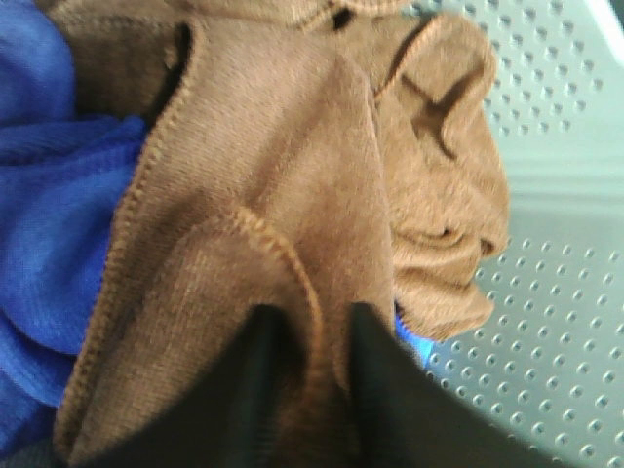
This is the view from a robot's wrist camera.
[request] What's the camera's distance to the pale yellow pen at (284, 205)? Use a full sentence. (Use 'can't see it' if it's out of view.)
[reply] can't see it
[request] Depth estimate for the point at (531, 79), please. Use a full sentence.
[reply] The point at (531, 79) has a depth from the camera of 8.3 in.
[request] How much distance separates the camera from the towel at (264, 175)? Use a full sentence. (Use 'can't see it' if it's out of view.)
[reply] The towel at (264, 175) has a depth from the camera of 6.1 in.
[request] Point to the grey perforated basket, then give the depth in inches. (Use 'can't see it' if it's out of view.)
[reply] (546, 323), 8.8 in
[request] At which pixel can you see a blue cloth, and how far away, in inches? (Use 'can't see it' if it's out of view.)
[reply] (49, 224), 4.5 in
